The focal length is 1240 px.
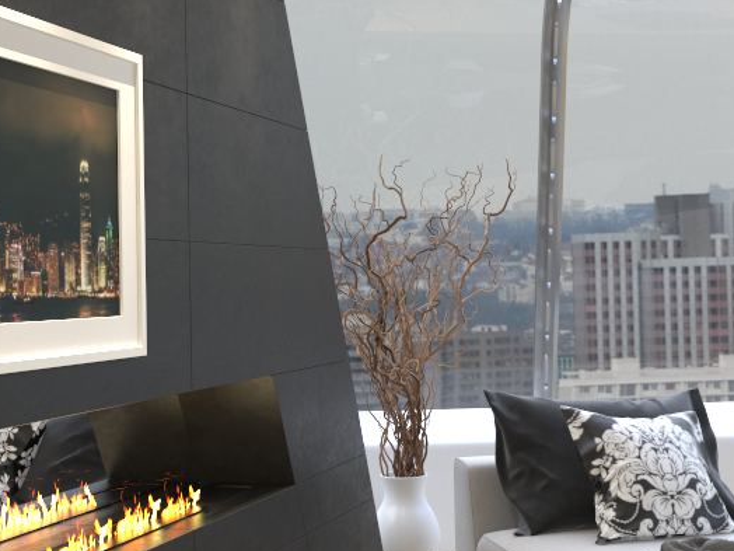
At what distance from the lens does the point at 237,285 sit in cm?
396

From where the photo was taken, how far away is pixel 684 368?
691 centimetres

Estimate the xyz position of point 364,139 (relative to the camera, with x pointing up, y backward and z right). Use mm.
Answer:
(713, -6500, -10)

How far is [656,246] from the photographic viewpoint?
670 cm

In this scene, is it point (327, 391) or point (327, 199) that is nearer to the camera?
point (327, 391)

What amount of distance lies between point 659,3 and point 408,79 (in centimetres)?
134

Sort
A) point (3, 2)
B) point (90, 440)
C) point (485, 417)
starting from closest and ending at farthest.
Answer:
point (3, 2) < point (90, 440) < point (485, 417)

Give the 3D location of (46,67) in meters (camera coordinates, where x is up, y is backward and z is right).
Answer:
(0.49, -2.92, -0.75)

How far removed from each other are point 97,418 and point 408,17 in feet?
10.4

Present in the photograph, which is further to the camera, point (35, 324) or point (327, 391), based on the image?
point (327, 391)

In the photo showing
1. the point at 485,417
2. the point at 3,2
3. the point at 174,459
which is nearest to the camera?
the point at 3,2

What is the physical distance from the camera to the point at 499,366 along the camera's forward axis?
22.6 ft

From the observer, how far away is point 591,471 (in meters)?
4.91

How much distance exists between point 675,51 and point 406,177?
5.07ft

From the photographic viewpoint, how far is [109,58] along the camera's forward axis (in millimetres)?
3196

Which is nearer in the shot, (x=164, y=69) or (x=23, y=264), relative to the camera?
(x=23, y=264)

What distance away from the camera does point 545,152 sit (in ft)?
21.4

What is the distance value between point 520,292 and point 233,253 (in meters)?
3.09

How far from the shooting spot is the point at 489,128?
6497 mm

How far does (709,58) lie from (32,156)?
4.46 meters

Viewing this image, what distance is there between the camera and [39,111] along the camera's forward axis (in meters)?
2.90

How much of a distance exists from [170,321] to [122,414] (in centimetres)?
62

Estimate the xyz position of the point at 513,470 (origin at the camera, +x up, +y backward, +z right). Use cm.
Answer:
(-81, -516, 61)
